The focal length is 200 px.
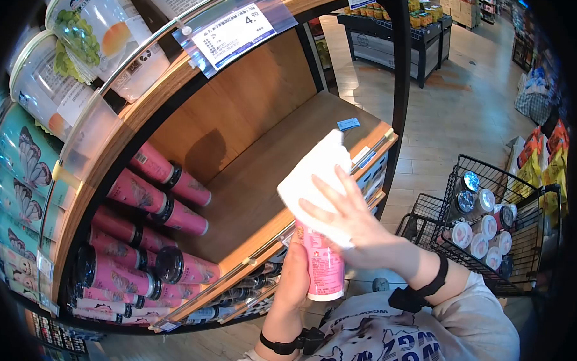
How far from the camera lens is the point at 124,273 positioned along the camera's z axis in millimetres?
262

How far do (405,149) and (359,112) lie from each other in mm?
1560

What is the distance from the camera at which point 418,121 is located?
1.930 m

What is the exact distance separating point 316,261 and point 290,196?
100 millimetres

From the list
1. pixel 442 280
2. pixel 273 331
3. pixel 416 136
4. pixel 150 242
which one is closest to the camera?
pixel 442 280

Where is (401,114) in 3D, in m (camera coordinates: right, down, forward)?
(0.306, -0.176, 0.446)

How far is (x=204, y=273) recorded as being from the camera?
407 millimetres

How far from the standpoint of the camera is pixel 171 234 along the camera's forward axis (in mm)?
593

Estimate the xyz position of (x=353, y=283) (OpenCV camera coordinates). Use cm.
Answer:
(50.3, 79.0, 130.7)

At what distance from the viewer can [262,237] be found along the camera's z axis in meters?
0.495

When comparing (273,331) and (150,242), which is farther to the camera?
(150,242)

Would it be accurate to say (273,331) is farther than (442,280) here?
Yes

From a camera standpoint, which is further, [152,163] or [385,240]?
[152,163]

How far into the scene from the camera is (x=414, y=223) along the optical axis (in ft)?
4.113

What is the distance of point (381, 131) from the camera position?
52.7cm

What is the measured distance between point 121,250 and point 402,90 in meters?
0.783

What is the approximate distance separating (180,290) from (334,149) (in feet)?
1.607

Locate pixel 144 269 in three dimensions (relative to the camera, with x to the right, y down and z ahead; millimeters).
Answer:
(-355, 222, 352)

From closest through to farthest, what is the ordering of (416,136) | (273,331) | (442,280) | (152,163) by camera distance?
(442,280)
(273,331)
(152,163)
(416,136)

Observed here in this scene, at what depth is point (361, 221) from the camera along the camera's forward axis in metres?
0.238

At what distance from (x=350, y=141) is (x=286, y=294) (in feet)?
1.488

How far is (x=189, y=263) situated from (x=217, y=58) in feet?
1.322

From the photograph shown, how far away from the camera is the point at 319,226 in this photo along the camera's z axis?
0.738ft
